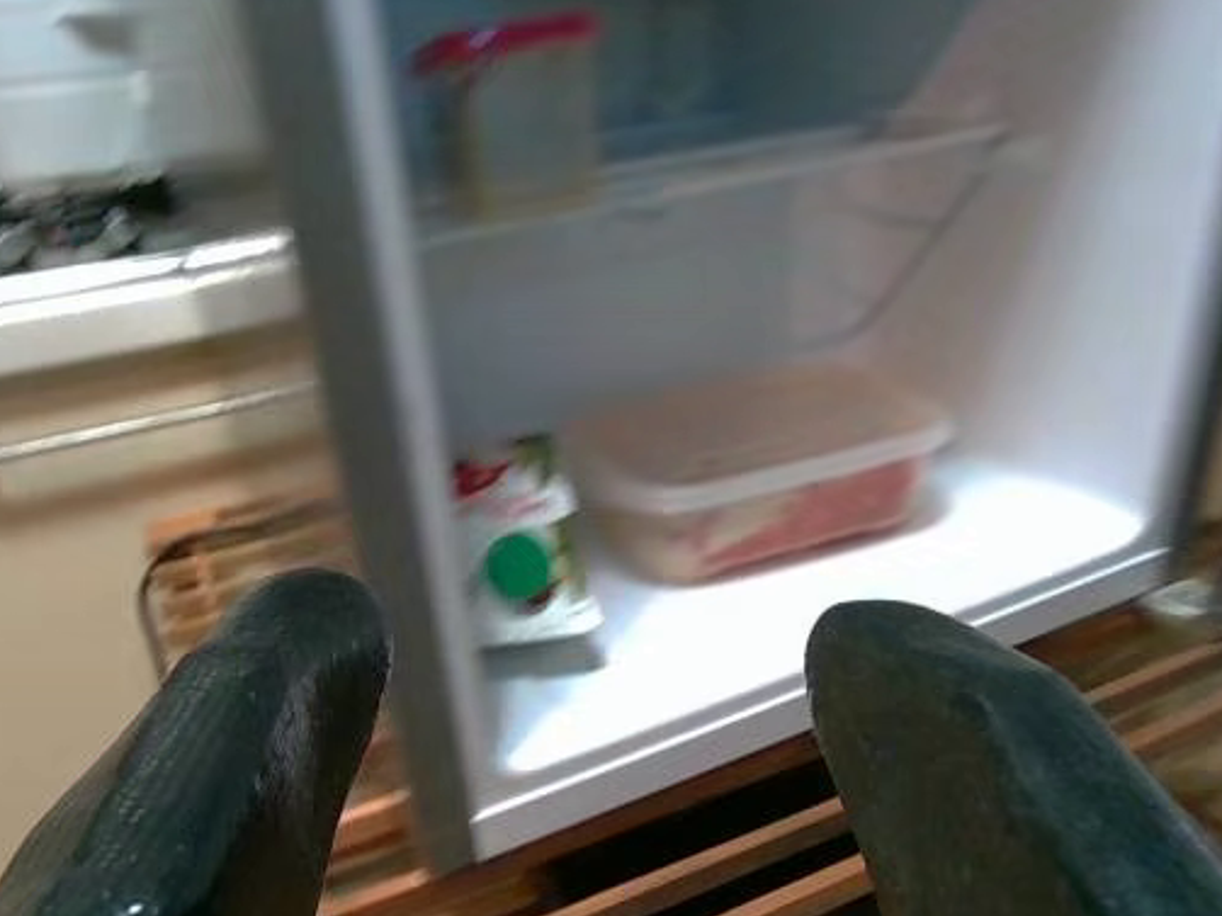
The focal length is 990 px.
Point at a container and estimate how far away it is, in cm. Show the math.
Position in the image: (516, 81)
Edge pixels: (501, 25), (535, 209)
Span in the image = sqrt((535 - 501)**2 + (209 - 25)**2) = 187 px
Actual span ~ 7.1 cm
Depth = focal length * actual span / span in the image = 990 * 7.1 / 187 = 37.6 cm
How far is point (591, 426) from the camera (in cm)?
54.3
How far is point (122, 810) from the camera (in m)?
0.062
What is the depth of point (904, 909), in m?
0.085
